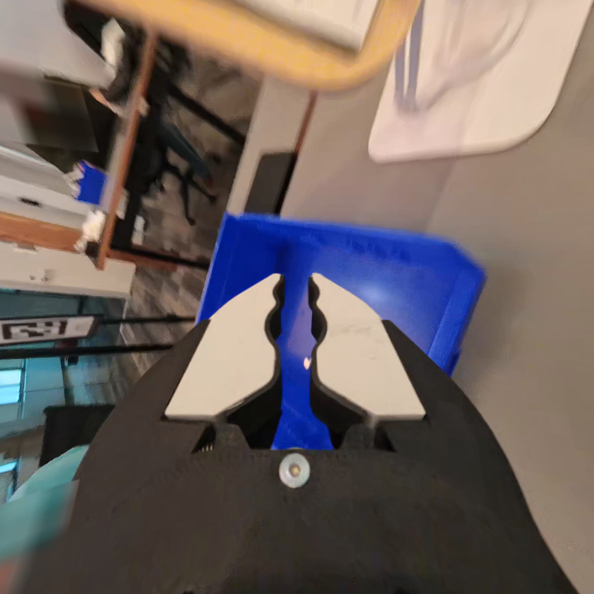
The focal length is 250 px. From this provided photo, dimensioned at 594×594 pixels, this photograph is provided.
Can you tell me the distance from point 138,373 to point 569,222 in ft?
12.135

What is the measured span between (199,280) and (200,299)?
178 mm

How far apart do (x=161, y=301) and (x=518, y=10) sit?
3121mm

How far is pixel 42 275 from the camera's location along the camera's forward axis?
297.5 centimetres

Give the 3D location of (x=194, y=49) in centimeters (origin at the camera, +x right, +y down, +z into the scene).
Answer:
(-127.9, -307.1, 309.8)

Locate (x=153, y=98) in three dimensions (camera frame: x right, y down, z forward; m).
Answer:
(-0.715, -0.993, 1.245)

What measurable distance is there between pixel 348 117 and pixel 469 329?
31.5cm

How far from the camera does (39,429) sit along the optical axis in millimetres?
4391

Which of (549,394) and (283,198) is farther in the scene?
(283,198)

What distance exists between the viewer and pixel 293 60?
13.3cm

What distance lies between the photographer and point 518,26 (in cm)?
22.1

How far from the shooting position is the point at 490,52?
0.233 metres

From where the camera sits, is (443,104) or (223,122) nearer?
(443,104)

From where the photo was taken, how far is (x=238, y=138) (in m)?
1.887

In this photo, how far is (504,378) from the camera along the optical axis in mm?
206

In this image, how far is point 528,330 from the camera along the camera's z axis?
19.9 cm

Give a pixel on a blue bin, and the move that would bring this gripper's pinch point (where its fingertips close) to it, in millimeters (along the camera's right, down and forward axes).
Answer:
(385,273), offset (101, -17, 139)

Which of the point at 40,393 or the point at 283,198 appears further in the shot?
the point at 40,393
